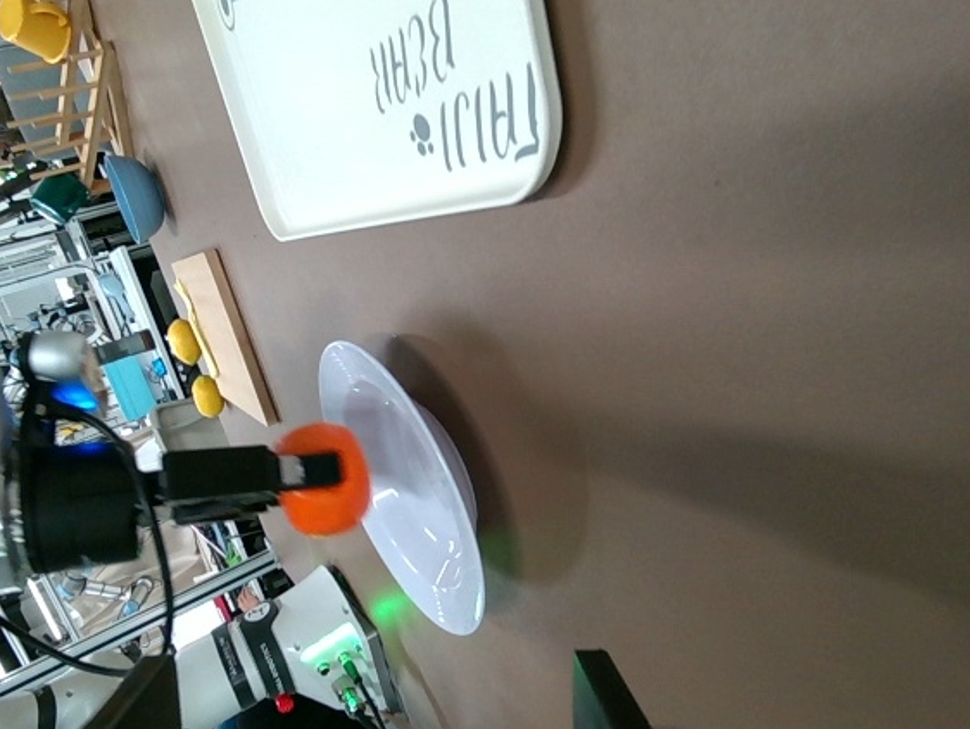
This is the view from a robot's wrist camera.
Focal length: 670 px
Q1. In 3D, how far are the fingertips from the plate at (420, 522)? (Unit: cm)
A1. About 34.8 centimeters.

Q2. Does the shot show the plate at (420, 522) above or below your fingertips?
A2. Above.

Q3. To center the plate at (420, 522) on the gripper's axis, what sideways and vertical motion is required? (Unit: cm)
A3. Right 1.3 centimeters / down 6.1 centimeters.

